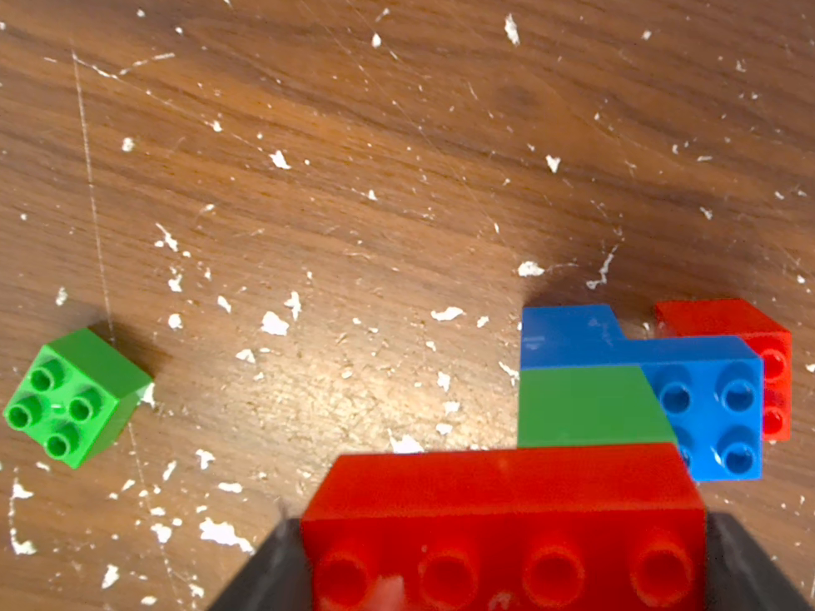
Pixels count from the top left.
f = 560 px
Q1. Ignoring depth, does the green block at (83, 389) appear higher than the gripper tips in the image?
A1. Yes.

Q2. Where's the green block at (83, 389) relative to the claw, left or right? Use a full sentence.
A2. Relative to the gripper, the green block at (83, 389) is on the left.

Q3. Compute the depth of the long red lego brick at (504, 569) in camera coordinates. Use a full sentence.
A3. Looking through the camera, the long red lego brick at (504, 569) is about 8.3 cm away.

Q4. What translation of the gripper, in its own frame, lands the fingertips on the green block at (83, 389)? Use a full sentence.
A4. You'd move 14.4 cm to the left, 4.5 cm down and 8.9 cm forward.

